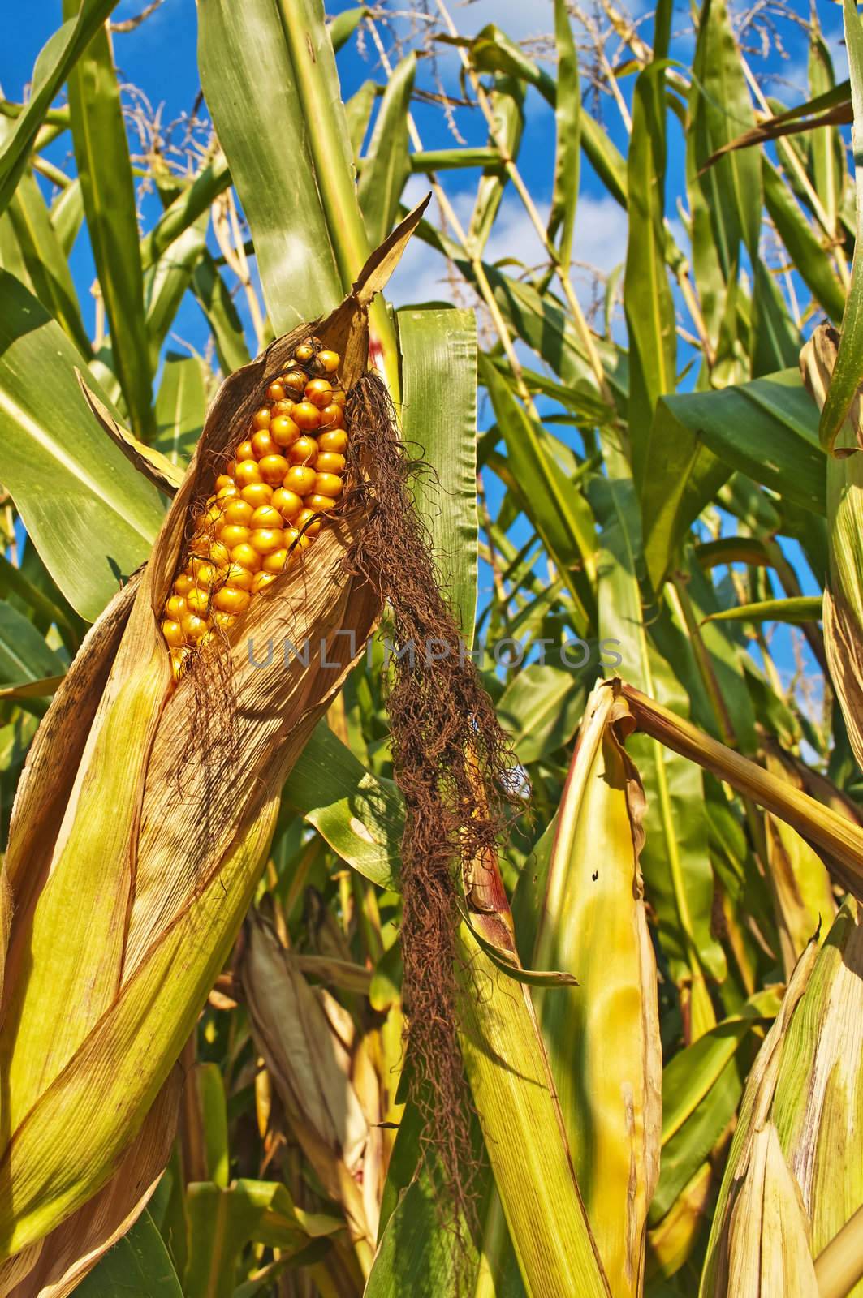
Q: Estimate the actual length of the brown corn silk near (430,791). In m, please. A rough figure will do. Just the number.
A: 0.24
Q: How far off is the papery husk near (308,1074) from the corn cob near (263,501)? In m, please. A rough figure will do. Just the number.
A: 0.28
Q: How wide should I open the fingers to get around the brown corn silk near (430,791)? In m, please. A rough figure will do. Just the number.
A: 0.03
